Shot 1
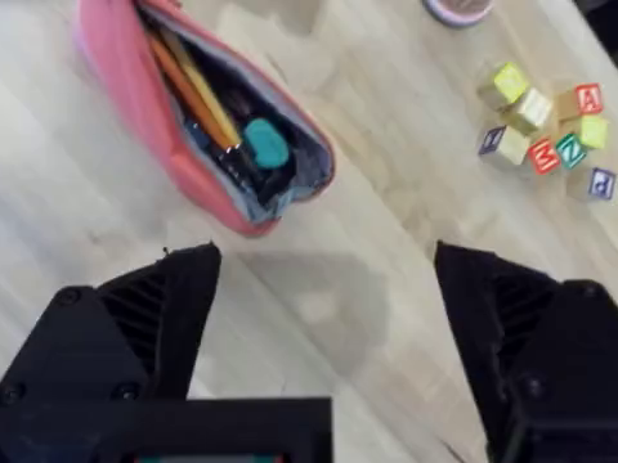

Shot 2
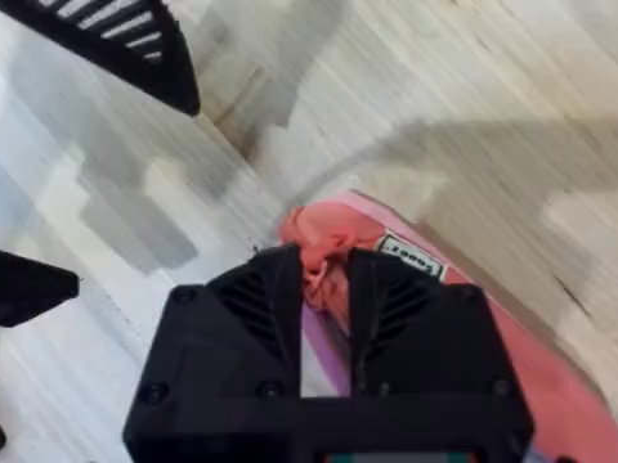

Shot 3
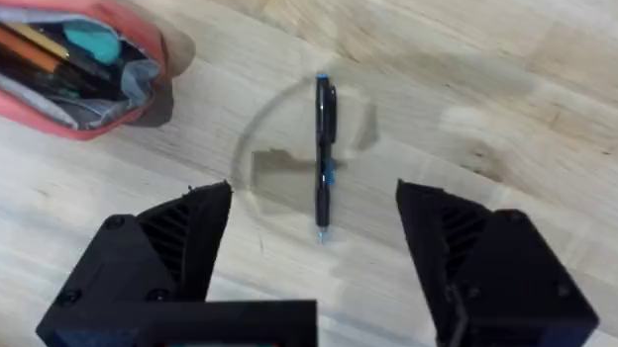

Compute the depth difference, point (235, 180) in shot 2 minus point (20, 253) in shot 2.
Estimated -0.049 m.
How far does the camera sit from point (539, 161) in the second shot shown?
Depth: 0.249 m.
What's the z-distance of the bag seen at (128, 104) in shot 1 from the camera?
Approximately 0.338 m.
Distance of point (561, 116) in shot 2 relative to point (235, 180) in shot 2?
Best guess: 0.188 m.
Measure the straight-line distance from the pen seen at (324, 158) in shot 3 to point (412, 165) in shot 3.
My estimate is 0.076 m.
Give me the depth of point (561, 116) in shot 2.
0.243 m or so.
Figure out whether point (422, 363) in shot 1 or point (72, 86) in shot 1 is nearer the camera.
Point (72, 86) in shot 1, it seems.
